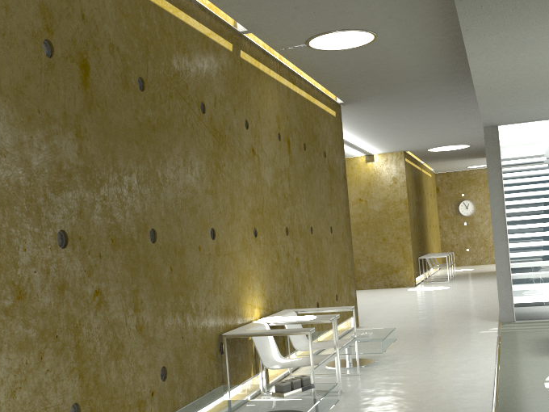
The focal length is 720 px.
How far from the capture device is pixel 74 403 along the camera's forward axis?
3738mm

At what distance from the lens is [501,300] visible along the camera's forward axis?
31.9 ft

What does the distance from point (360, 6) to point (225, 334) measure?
3.00 m

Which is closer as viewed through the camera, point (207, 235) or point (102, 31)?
point (102, 31)

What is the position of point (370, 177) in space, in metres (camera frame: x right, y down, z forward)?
(2.35, -0.70, 17.55)

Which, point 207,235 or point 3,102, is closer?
point 3,102

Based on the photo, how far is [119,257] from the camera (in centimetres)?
426

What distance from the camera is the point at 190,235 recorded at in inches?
206

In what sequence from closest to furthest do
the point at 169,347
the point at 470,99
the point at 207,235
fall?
1. the point at 169,347
2. the point at 207,235
3. the point at 470,99

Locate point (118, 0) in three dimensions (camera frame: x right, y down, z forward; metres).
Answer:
(-0.98, -1.29, 4.56)

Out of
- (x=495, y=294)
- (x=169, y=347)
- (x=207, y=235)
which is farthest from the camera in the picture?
(x=495, y=294)

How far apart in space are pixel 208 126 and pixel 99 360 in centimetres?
239

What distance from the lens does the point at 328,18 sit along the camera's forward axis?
21.2ft

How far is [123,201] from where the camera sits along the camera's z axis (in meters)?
4.37

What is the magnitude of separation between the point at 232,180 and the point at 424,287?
38.0 ft

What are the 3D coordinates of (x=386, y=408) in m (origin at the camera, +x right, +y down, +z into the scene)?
(0.86, 1.56, 5.46)

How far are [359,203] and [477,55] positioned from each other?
11956 millimetres

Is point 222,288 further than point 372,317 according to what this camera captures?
No

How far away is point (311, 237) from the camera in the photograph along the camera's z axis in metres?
8.45

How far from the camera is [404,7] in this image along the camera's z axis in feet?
20.7

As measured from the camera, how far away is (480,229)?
24.3 m

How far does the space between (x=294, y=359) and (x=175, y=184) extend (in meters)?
1.86

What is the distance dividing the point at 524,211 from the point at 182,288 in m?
6.18
